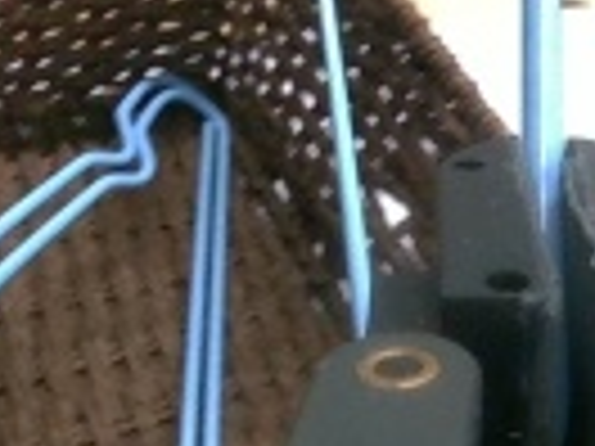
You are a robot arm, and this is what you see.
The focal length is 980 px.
Guess how far point x=317, y=101 is from the lens. [cm] Round it. Digits only.
34
camera to point x=448, y=398 distance pls
[cm] Round it. Digits only.
7
Which sits in front relative to the camera, point x=236, y=236 or point x=214, y=439?
point x=214, y=439
Could you check if point x=412, y=150 is closer to the camera than 20 cm?
no
What is the distance between point x=412, y=150 and point x=448, y=398, measured point to point? [cm] Round it. Digits only.
23
Distance of point x=331, y=245 from camera < 10 cm?
no
What distance separates point x=317, y=101 from point x=236, y=236? [cm] Round it. Digits only.
6
